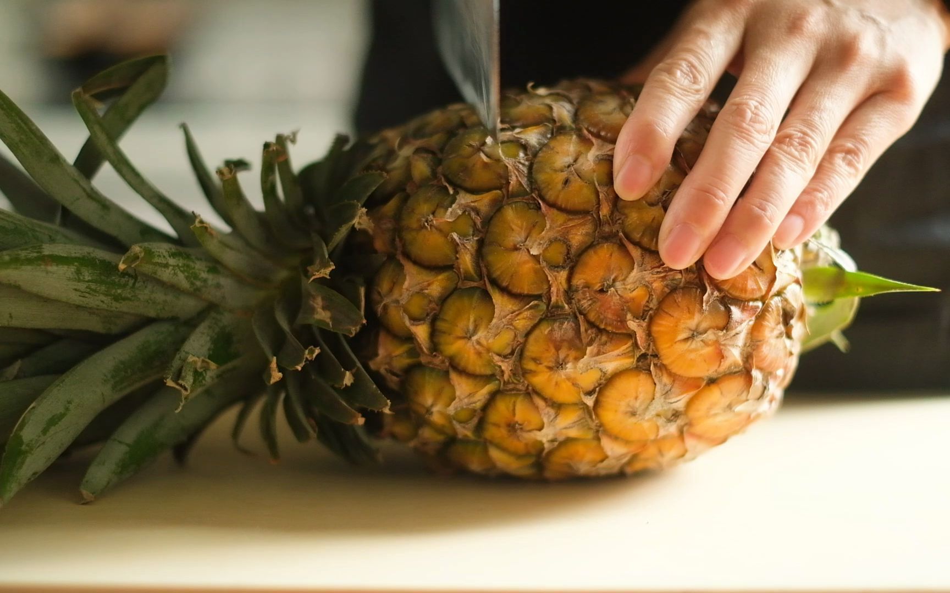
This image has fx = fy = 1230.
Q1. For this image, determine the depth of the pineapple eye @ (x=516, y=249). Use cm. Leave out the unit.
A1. 34.3

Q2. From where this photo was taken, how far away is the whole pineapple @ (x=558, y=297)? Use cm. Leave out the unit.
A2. 34.3

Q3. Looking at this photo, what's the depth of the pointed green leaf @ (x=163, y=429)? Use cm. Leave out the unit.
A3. 37.1

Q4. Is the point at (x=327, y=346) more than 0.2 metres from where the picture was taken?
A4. Yes.

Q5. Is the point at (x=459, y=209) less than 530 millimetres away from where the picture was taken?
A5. Yes.

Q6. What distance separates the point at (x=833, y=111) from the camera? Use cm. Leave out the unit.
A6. 37.0

